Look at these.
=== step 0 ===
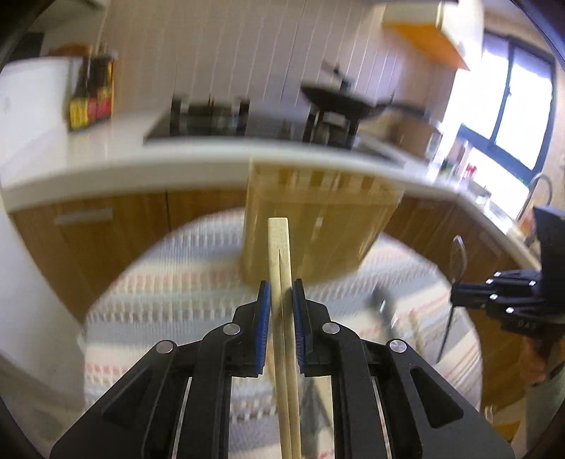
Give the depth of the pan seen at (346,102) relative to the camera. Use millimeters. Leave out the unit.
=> 535
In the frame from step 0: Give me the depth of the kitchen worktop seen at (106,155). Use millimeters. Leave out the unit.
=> 251
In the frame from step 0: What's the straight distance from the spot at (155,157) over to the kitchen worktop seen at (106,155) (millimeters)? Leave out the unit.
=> 102
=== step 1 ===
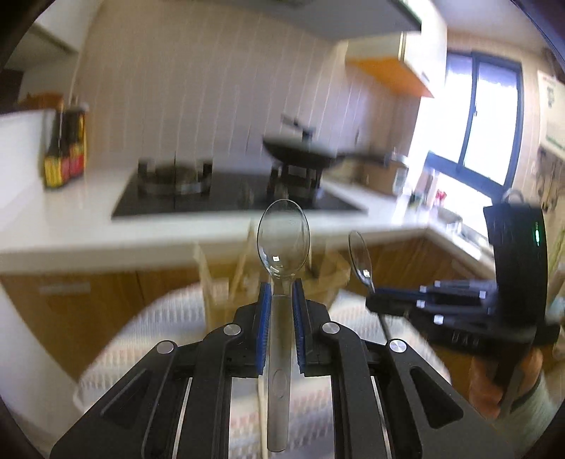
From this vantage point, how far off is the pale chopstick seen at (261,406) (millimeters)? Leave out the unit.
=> 218
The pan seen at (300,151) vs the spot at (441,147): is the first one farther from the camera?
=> No.
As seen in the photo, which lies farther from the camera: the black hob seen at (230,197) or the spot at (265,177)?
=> spot at (265,177)
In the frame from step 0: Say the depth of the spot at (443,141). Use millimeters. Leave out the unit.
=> 968
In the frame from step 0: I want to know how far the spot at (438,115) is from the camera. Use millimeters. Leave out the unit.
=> 952
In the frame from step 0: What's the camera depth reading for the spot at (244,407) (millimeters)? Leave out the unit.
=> 157
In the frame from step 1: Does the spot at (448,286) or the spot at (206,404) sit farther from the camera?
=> spot at (448,286)
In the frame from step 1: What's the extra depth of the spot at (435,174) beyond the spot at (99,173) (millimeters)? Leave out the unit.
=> 500
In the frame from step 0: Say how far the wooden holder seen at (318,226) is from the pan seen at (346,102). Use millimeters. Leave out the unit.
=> 513
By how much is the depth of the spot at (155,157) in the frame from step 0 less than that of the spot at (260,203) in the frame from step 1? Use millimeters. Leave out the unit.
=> 270
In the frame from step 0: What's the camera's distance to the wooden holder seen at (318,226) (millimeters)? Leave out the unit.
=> 224
